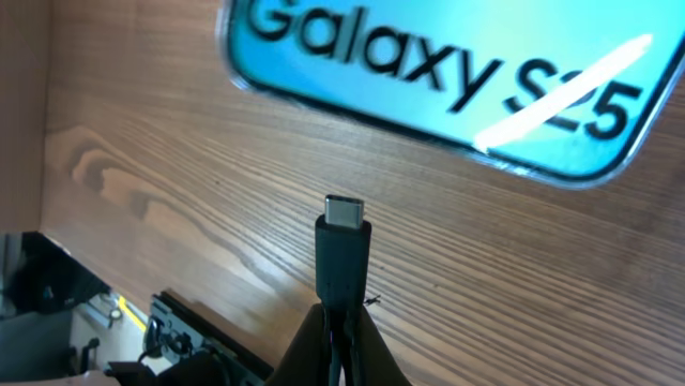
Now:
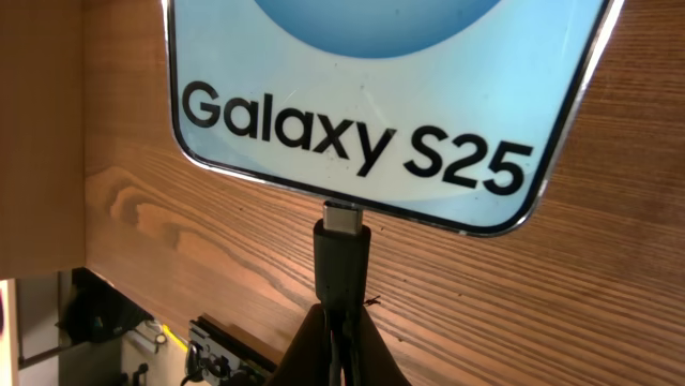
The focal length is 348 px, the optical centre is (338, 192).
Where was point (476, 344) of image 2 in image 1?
[447, 336]
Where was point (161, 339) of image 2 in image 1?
[115, 314]
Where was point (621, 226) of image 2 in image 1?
[600, 230]
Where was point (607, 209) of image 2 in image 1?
[589, 212]
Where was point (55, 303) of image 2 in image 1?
[2, 269]
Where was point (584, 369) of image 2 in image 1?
[549, 365]
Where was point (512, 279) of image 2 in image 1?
[489, 274]
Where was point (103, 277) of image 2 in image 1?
[58, 243]
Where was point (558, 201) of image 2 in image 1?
[541, 199]
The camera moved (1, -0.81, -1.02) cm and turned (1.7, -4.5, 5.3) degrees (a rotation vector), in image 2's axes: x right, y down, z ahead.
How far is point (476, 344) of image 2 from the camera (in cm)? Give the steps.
Match in image 1: (447, 336)
Lens distortion: small
Without the rotation = (447, 336) rotated by (-1.7, 4.5, -5.3) degrees = (493, 340)
Shift in x = 493 - 476 = 17 px
Pixels from centre = 493 - 338 = 155 px
Depth = (focal length × move right - pixels from centre × move ahead) / shift = (348 × 1 - 155 × (-1.02)) / 17 = (348 - (-158.1)) / 17 = 506.1 / 17 = 29.8 cm
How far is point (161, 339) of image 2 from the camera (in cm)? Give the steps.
Match in image 1: (115, 314)
Lens distortion: small
Without the rotation = (115, 314) rotated by (-1.7, 4.5, -5.3) degrees = (162, 338)
Shift in x = 162 - 161 = 1 px, too small to triangulate
Estimated depth ≈ 204.1 cm
